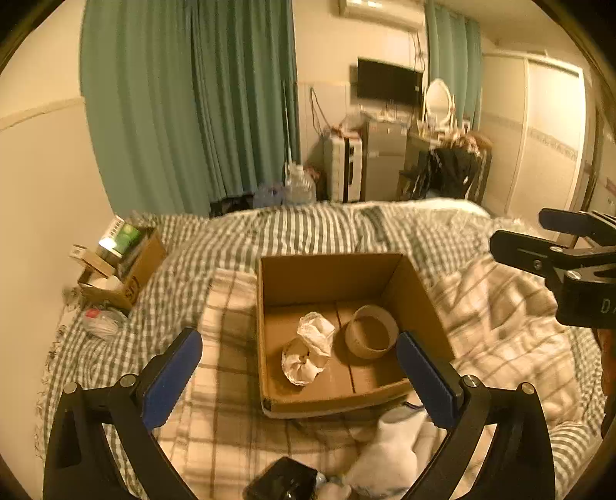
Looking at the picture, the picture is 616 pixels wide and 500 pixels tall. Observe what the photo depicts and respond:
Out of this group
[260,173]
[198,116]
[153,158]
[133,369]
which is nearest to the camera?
[133,369]

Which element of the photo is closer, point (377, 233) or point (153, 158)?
point (377, 233)

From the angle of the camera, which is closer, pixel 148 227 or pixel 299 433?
pixel 299 433

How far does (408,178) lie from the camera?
150.2cm

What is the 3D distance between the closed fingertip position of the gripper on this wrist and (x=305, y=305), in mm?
250

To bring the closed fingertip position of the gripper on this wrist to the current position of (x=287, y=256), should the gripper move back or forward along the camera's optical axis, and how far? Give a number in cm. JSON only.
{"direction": "forward", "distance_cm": 17.4}

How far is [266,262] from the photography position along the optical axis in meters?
0.306

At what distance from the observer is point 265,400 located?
0.184 m

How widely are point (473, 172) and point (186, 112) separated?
2156 millimetres

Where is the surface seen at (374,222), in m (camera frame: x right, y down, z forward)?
(0.195, -0.105, 0.584)

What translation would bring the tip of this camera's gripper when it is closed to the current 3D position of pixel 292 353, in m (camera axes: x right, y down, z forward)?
(-0.008, 0.082, 0.163)

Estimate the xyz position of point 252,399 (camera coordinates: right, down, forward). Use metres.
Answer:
(-0.057, 0.169, 0.255)

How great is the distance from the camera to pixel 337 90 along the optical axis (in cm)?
176.7

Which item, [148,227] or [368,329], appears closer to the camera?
[368,329]

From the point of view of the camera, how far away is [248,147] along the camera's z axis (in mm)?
2063

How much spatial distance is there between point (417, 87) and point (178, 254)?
8.559 ft

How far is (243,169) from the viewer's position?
7.257ft

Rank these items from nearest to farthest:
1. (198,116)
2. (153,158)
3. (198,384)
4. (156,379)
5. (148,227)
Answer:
1. (156,379)
2. (198,384)
3. (148,227)
4. (153,158)
5. (198,116)

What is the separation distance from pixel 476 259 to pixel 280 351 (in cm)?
41.1

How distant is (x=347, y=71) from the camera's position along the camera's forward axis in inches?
64.90

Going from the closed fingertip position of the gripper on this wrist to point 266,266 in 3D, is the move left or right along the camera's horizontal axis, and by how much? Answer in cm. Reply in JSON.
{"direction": "left", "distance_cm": 4.2}

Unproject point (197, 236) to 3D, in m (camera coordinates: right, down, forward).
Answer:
(-0.215, -0.057, 0.472)

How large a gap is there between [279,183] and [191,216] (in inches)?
67.43

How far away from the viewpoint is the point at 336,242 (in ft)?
1.685

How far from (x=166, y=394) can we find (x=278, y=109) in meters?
2.367

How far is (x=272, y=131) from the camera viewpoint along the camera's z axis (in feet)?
6.652

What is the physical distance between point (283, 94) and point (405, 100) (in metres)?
1.220
